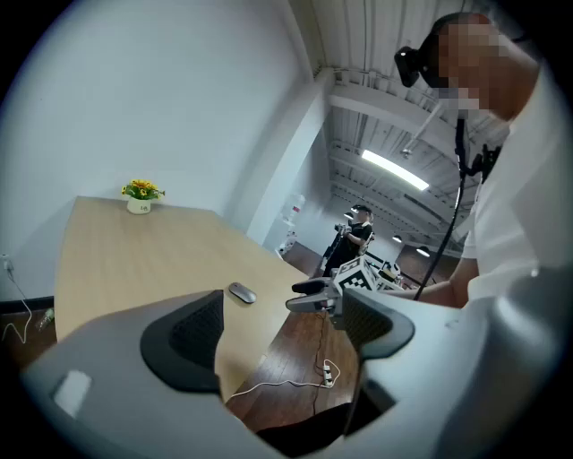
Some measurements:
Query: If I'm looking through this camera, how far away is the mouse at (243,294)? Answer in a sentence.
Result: From the lens, the mouse at (243,294) is about 0.43 m away.
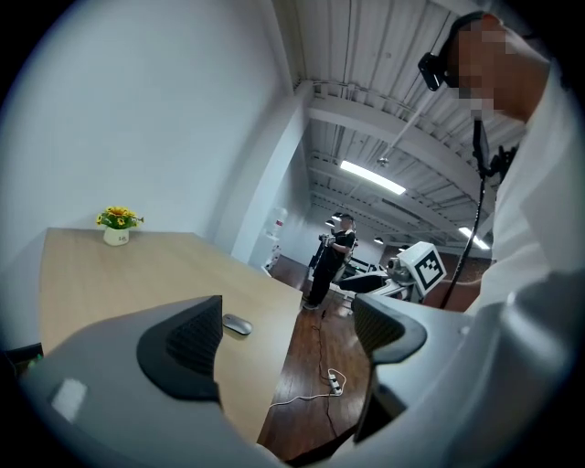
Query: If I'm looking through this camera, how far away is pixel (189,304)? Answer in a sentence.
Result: From the lens, pixel (189,304) is about 0.08 m away.
